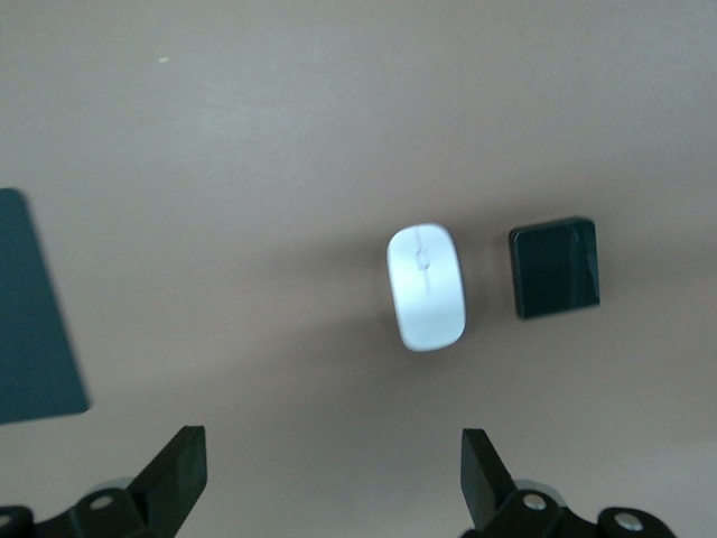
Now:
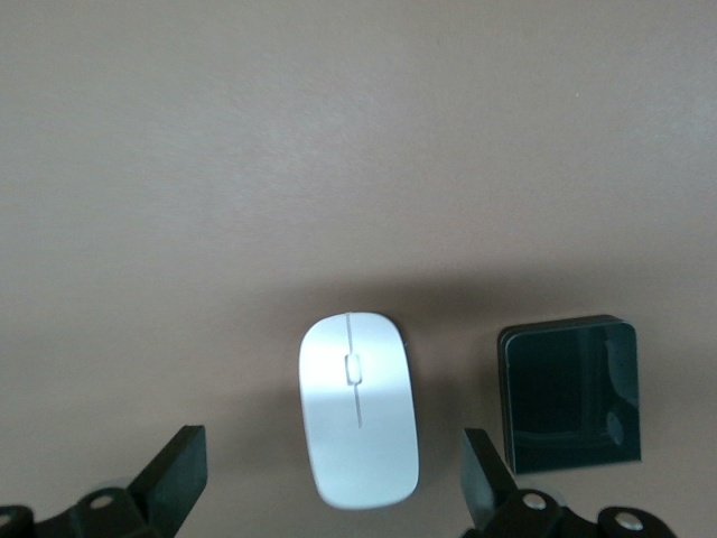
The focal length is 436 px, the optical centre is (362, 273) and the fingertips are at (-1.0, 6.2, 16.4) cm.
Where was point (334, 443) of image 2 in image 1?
[412, 307]
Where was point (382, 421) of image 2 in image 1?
[441, 290]
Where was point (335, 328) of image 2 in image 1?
[408, 236]
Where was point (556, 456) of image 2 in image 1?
[548, 305]
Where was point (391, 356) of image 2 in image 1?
[444, 249]
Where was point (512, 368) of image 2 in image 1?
[519, 253]
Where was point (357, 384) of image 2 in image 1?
[425, 269]
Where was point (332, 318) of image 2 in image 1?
[405, 230]
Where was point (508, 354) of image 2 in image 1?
[516, 244]
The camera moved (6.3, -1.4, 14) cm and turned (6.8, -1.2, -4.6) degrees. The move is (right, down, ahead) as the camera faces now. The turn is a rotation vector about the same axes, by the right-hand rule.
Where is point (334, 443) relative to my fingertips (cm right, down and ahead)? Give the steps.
Same point in image 1: (412, 307)
Lens distortion: small
With the camera's turn undone = (412, 307) rotated by (-6.8, 1.2, 4.6) degrees = (417, 364)
Parallax in x = 417 - 334 = 83 px
Pixels from centre = 417 - 362 = 55 px
Depth = (focal length * move right - pixels from centre * move ahead) / parallax = (436 * 6.3 - 55 * 14) / 83 = (2746.8 - 770) / 83 = 1976.8 / 83 = 23.8 cm
Right of the camera = (x - centre x) * depth / focal length = (334 - 362) * 23.8 / 436 = -1.5 cm
Down from the camera = (y - centre y) * depth / focal length = (443 - 273) * 23.8 / 436 = 9.3 cm
Offset = (right, down, depth) - fingertips = (-1.5, 9.3, 23.8) - (-1.0, 6.2, 16.4) = (-0.5, 3.1, 7.4) cm
Between the fingers? no
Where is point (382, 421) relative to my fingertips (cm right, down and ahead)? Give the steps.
Same point in image 1: (441, 290)
Lens distortion: small
With the camera's turn undone = (441, 290) rotated by (-6.8, 1.2, 4.6) degrees = (448, 349)
Parallax in y = 349 - 421 = -72 px
Pixels from centre = 349 - 273 = 76 px
Depth = (focal length * move down - pixels from centre * move ahead) / parallax = (436 * (-1.4) - 76 * 14) / (-72) = (-610.4 - 1064) / (-72) = -1674.4 / (-72) = 23.3 cm
Right of the camera = (x - centre x) * depth / focal length = (382 - 362) * 23.3 / 436 = 1.1 cm
Down from the camera = (y - centre y) * depth / focal length = (421 - 273) * 23.3 / 436 = 7.9 cm
Offset = (right, down, depth) - fingertips = (1.1, 7.9, 23.3) - (-1.0, 6.2, 16.4) = (2.1, 1.7, 6.9) cm
Between the fingers? no
